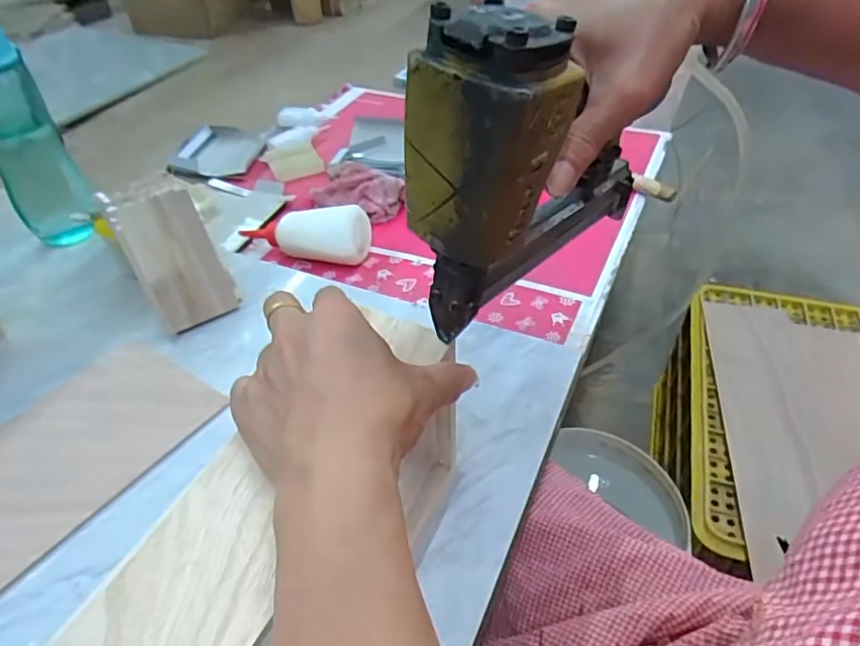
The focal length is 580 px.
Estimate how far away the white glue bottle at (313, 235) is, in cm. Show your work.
Opposite edges: (240, 233), (371, 233)
Actual size ≈ 15.0 cm
Size in pixels = 371 - 240 = 131 px
Distance from the camera = focal length * actual size / size in pixels = 580 * 15.0 / 131 = 66.4 cm
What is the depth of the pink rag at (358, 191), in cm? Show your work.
Opposite edges: (313, 190), (397, 214)
Actual size ≈ 11.3 cm
Size in pixels = sqrt((397 - 313)^2 + (214 - 190)^2) = 87 px
Distance from the camera = focal length * actual size / size in pixels = 580 * 11.3 / 87 = 75.3 cm
